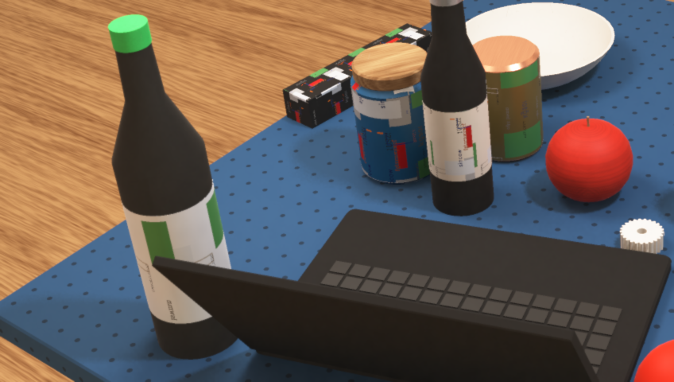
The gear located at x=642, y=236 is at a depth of 114 centimeters.
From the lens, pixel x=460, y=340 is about 87 centimeters away.
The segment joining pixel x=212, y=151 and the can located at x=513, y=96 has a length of 159 centimeters.
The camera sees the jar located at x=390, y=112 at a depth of 123 centimeters.
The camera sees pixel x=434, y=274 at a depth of 114 centimeters.
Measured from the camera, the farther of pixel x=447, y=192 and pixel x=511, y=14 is pixel x=511, y=14.
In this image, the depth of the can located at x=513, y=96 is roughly 125 centimeters.
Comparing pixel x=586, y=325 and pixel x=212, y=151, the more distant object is pixel x=212, y=151.
